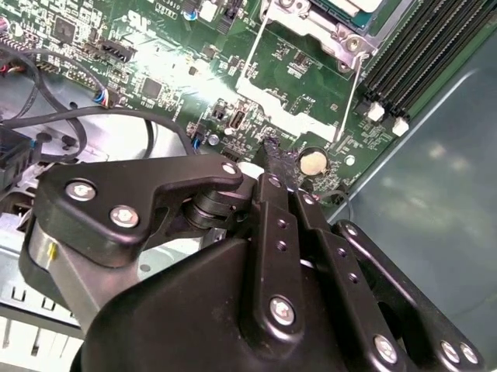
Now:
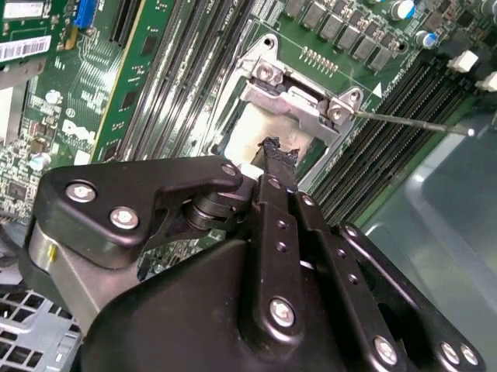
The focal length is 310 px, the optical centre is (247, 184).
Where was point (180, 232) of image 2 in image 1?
on the gripper
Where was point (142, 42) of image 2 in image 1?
out of view
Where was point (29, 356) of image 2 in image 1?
hidden
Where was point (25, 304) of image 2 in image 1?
hidden
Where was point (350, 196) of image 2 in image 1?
[442, 37]
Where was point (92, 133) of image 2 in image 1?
out of view
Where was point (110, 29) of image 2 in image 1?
out of view
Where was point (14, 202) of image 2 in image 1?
[60, 47]
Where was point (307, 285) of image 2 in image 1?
on the gripper
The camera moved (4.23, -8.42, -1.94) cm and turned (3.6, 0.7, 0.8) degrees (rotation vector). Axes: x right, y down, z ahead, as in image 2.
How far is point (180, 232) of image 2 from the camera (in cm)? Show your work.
Match in image 1: it moves with the camera, so can't triangulate
Depth: about 10.5 cm
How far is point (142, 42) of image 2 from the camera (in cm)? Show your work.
Match in image 1: out of view, so can't triangulate
Depth: about 13.8 cm
